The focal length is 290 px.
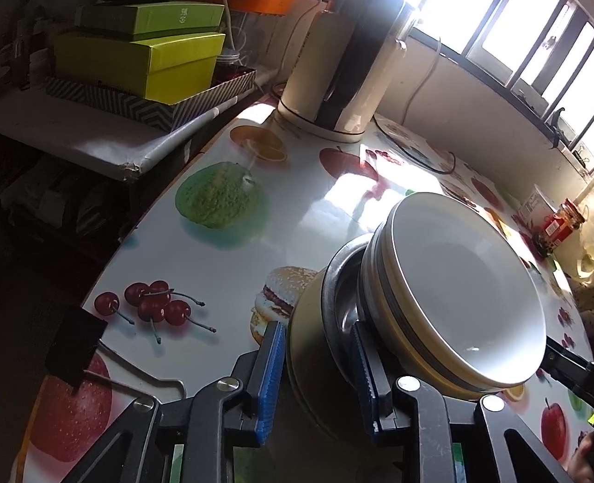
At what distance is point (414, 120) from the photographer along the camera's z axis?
1.941ft

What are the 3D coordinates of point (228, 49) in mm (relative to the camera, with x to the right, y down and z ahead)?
(-123, -332, 399)

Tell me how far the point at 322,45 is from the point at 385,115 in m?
0.353

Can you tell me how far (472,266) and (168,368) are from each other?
7.48 inches

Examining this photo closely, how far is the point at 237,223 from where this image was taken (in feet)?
0.762

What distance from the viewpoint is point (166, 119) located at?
0.281 metres

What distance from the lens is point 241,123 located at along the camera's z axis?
1.121 feet

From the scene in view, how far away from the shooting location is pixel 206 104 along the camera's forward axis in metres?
0.334

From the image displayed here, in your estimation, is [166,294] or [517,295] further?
[166,294]

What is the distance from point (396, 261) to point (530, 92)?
0.790m

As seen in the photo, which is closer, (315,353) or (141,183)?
(315,353)

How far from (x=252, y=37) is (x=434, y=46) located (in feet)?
1.268

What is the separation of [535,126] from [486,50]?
229 mm

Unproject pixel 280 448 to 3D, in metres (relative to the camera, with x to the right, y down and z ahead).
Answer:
(-0.012, 0.119, 0.133)

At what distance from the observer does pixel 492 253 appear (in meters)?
0.142

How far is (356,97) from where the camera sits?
341 millimetres

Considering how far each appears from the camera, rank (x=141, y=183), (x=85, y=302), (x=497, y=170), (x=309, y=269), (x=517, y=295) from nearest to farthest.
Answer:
(x=517, y=295) < (x=85, y=302) < (x=309, y=269) < (x=141, y=183) < (x=497, y=170)

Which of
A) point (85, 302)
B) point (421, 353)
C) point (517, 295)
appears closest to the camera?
point (421, 353)

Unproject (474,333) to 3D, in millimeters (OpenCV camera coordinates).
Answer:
(95, 48, 124)

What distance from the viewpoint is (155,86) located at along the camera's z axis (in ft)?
0.892

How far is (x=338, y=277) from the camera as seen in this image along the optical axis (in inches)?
5.59

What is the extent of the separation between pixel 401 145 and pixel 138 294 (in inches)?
18.99

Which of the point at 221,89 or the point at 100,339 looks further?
the point at 221,89
